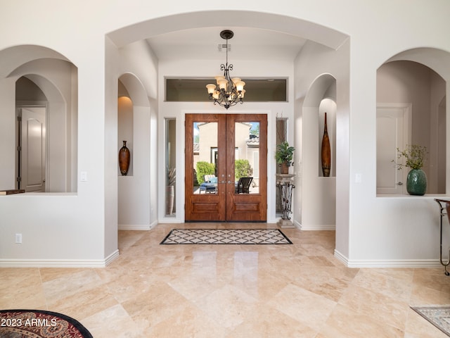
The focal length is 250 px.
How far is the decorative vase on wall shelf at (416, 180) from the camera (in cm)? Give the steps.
Endpoints: (416, 168), (416, 195)
True span ≈ 35.4 cm
Apparent span = 195 - 168 = 27 px
Depth = focal length · true span / apparent span = 250 · 35.4 / 27 = 327.8 cm
